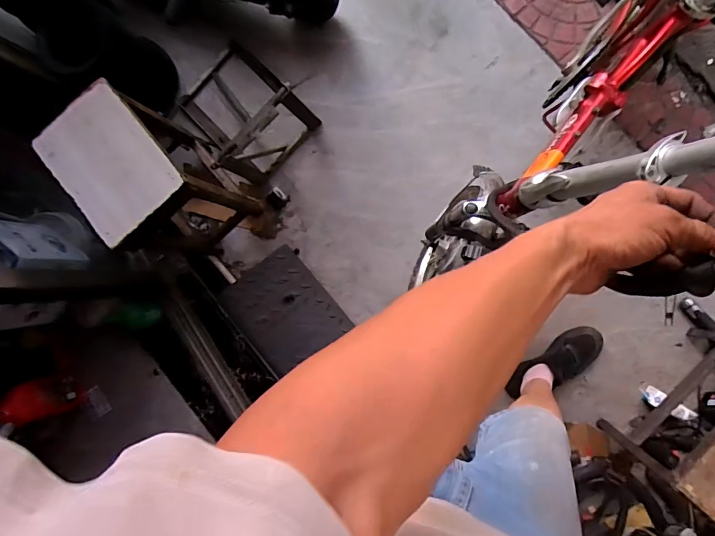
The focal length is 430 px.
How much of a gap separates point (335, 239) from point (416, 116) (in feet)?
1.434

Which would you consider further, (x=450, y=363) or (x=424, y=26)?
(x=424, y=26)

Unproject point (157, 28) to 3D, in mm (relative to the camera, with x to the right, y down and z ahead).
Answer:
(-590, -715, 1335)

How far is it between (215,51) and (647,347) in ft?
5.022

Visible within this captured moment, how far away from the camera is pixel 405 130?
1262 millimetres

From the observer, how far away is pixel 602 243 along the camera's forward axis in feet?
0.969

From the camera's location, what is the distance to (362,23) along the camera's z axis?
1.305 meters

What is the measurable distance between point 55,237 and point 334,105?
2.674 ft

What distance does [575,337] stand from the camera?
107.1 centimetres

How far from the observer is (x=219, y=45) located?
136.0 cm

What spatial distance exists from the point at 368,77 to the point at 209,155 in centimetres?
52.6

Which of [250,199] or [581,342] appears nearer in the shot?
[581,342]

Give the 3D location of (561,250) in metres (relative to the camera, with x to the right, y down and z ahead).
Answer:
(0.144, -0.012, 0.289)

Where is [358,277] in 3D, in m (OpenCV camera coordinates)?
(0.008, 0.028, 1.222)

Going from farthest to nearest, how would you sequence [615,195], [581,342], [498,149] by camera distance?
[498,149] > [581,342] > [615,195]

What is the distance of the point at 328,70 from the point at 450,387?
128.0 centimetres

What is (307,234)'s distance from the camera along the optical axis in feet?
4.332

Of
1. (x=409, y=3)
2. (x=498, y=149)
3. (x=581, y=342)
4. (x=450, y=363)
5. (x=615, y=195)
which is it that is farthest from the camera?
(x=409, y=3)

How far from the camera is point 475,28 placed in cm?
120.0

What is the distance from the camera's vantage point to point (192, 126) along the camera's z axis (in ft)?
4.566

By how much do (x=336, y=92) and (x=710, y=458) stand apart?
1.270m

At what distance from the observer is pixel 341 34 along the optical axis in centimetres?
128.6
